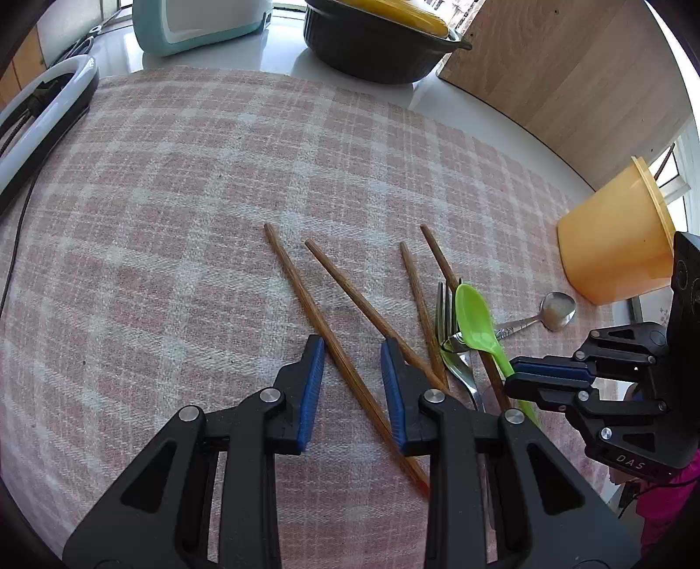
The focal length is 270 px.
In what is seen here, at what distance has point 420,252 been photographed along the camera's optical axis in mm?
162

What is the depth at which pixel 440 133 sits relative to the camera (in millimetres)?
216

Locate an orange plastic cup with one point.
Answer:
(613,245)

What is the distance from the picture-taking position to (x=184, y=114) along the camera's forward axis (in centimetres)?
14.1

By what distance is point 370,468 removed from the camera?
0.112 meters

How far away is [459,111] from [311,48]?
180 mm

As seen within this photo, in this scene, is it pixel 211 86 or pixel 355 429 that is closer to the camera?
pixel 355 429

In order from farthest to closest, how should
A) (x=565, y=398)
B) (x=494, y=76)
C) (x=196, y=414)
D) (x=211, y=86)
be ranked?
(x=494, y=76) > (x=211, y=86) > (x=565, y=398) > (x=196, y=414)

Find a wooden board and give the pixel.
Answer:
[569, 75]

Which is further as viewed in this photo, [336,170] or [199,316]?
[336,170]

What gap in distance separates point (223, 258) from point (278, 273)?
29mm

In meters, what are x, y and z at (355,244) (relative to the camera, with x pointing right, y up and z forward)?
(0.002, 0.018, 0.149)

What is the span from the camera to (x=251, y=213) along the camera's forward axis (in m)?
0.136

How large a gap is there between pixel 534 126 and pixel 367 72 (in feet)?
1.017

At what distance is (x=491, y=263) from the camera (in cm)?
18.1

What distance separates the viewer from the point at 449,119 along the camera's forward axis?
23.7 centimetres

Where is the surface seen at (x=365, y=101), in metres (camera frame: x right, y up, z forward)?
(0.012, 0.152, 0.198)

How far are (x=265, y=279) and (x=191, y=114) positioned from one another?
141 mm

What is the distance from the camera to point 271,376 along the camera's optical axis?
115 mm
